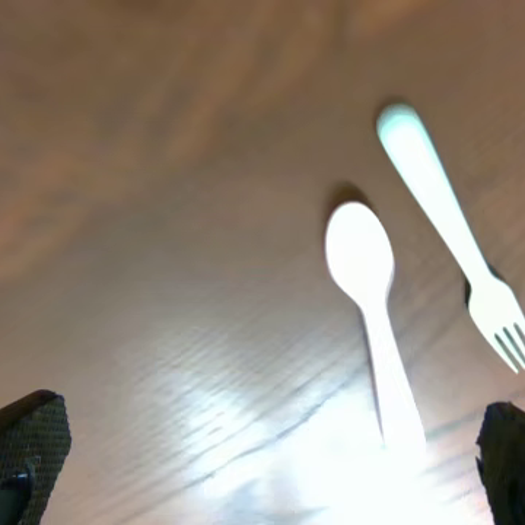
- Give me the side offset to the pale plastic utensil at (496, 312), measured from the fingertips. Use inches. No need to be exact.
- right 5 in
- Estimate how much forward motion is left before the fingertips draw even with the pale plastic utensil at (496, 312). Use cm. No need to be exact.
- about 16 cm
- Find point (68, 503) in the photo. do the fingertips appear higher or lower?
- higher
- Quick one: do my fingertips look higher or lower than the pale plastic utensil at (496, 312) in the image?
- lower
